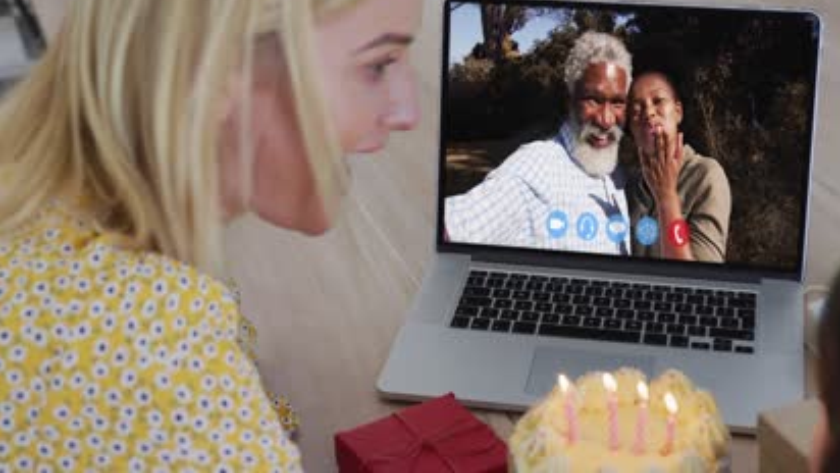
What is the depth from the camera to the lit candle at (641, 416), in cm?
85.6
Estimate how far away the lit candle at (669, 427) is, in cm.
85.3
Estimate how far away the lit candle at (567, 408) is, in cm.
86.7
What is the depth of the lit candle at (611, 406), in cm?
86.5
